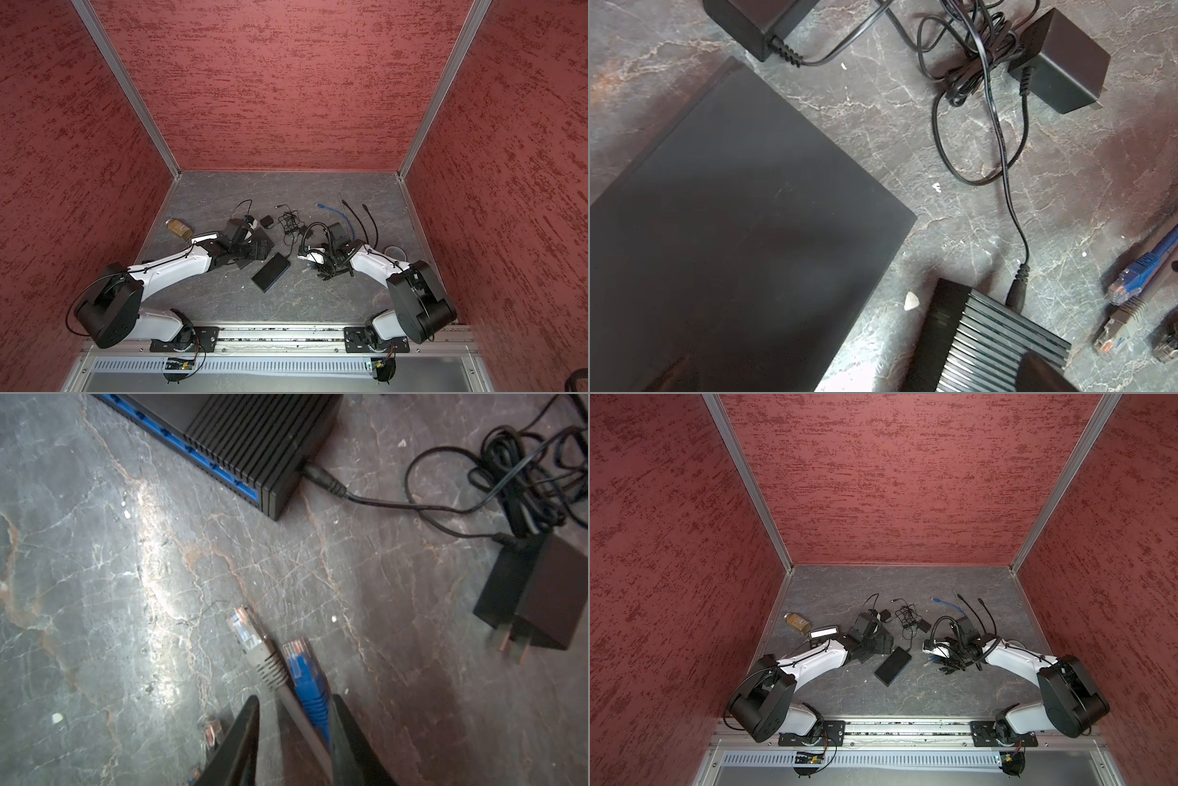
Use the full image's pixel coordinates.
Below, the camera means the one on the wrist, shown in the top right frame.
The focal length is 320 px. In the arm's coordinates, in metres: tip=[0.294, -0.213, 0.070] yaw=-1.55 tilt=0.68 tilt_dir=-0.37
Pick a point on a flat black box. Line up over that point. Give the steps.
Flat black box: pixel (661, 252)
Where the gripper would land: (826, 339)
Error right in the image ≈ -0.061 m
Error up in the image ≈ 0.032 m
Image right, in the arm's axes = (cos(yaw), sin(yaw)) = (cos(-1.55), sin(-1.55)) = (0.021, -1.000)
Image up, in the arm's axes = (-sin(yaw), cos(yaw)) = (1.000, 0.021)
Move = error right · image right + error up · image up = -0.061 · (0.021, -1.000) + 0.032 · (1.000, 0.021) = (0.031, 0.062) m
New position = tip + move = (0.294, -0.213) + (0.031, 0.062) = (0.325, -0.151) m
Length of the move = √(0.031² + 0.062²) = 0.069 m
Lined up before the move (within 0.02 m)? 0.069 ≥ 0.02, so no
